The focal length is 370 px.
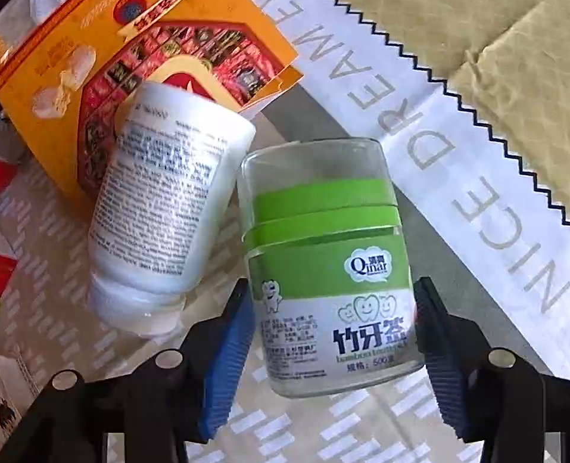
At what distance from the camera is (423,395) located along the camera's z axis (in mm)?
122

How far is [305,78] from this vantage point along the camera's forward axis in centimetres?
16.1

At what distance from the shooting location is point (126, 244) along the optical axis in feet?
0.353

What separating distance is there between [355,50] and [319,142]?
87 mm

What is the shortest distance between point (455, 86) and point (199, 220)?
125mm

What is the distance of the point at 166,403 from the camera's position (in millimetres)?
70

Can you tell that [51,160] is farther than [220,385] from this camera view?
Yes

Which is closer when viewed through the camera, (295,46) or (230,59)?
(230,59)

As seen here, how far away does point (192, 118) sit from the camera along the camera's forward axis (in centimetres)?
10.4

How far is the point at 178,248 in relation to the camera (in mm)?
113

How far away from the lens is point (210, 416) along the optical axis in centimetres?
7.5

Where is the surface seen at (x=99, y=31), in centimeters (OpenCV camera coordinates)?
(-8.7, -8.6, 13.2)

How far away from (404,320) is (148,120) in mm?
94

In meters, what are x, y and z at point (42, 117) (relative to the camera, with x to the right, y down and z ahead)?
(-0.112, -0.048, 0.135)

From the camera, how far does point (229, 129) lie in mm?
111

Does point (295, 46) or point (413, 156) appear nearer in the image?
point (413, 156)

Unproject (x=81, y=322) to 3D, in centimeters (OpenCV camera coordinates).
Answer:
(-10.1, 4.6, 15.8)

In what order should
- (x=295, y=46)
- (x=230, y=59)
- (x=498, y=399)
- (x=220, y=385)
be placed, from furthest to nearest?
(x=295, y=46)
(x=230, y=59)
(x=220, y=385)
(x=498, y=399)

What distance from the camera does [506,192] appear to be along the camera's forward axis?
0.429 ft

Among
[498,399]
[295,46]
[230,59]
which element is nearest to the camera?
[498,399]

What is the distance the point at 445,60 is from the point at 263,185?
4.56 inches

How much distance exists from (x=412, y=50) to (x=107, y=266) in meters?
0.160

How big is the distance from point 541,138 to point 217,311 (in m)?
0.160
